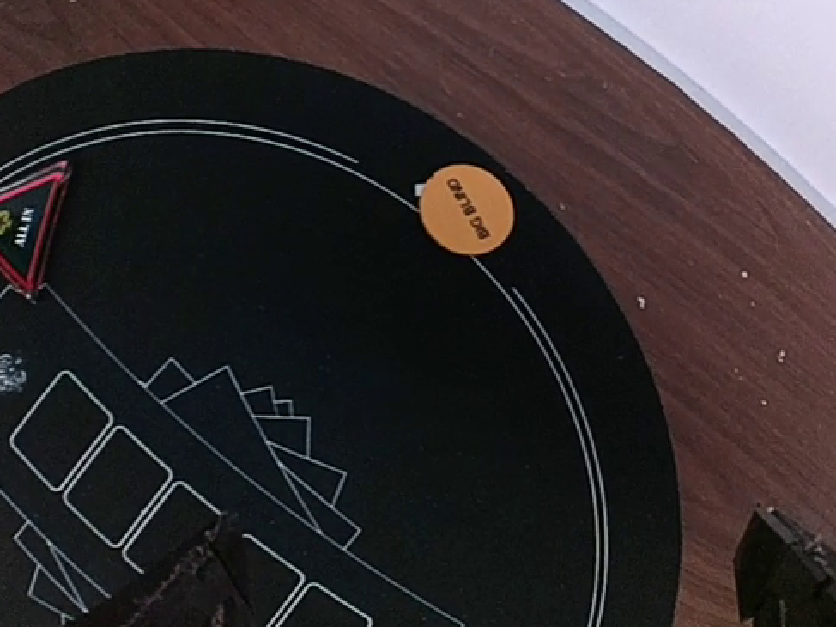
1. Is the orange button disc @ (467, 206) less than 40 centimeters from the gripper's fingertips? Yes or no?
yes
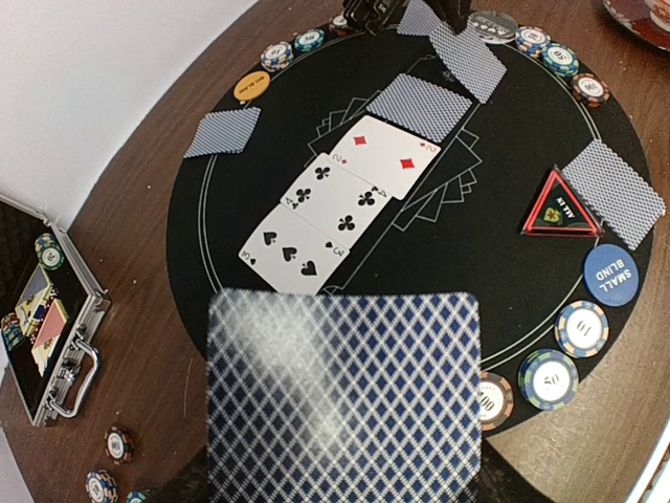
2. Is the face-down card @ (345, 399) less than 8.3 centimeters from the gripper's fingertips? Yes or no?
yes
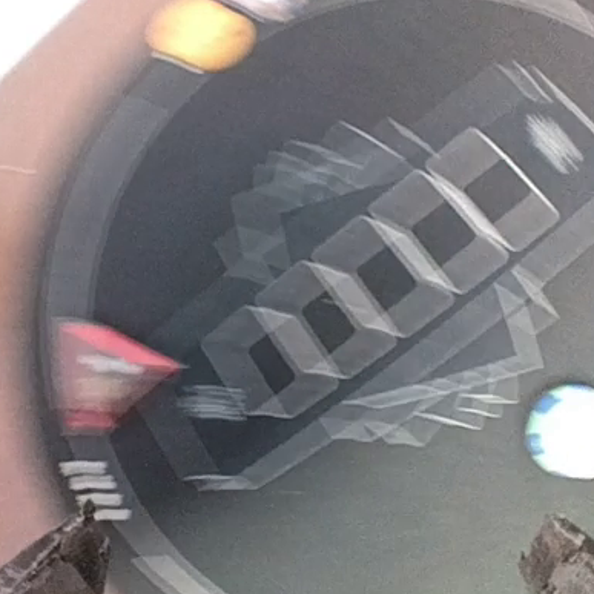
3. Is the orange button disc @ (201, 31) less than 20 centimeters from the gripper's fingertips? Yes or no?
no
